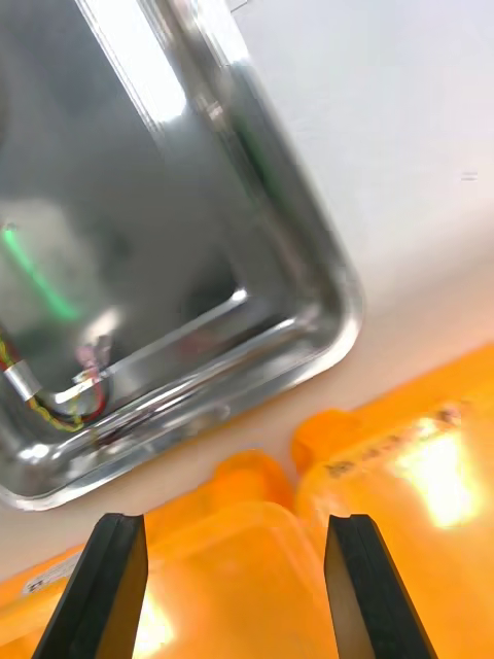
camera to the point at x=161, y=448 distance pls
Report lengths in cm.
roughly 24.3 cm
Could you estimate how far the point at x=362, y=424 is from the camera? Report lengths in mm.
roughly 228 mm
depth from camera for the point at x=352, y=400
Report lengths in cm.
roughly 26.8 cm
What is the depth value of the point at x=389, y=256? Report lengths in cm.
roughly 24.8 cm
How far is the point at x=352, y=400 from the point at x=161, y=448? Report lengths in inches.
roughly 5.0 in
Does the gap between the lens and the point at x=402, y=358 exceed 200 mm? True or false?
true
